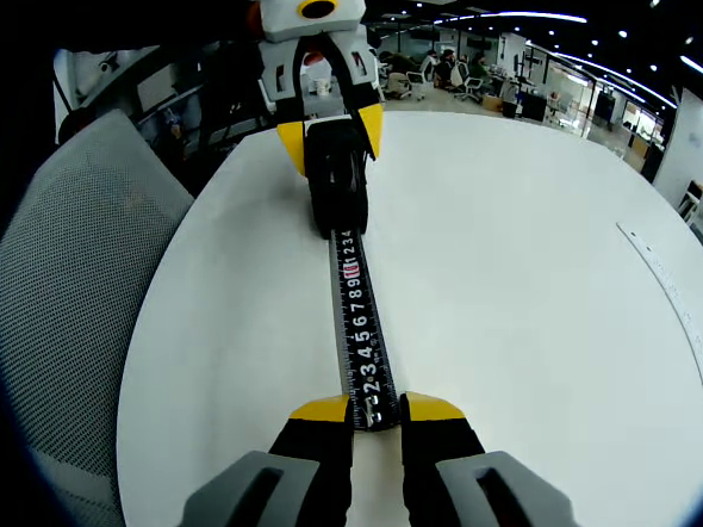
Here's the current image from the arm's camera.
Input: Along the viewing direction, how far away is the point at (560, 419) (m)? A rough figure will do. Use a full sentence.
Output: In camera coordinates, the point at (560, 419) has a depth of 0.09m.
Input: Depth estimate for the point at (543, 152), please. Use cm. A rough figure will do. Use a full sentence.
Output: The distance between the lens and the point at (543, 152) is 35cm.
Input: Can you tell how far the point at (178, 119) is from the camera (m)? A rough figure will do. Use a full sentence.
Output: The camera sees the point at (178, 119) at a depth of 0.92m.
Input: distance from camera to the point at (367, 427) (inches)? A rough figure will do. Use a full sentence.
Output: In this image, the depth of the point at (367, 427) is roughly 4in.
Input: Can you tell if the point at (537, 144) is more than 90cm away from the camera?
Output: No
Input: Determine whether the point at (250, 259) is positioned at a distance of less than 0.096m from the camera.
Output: No
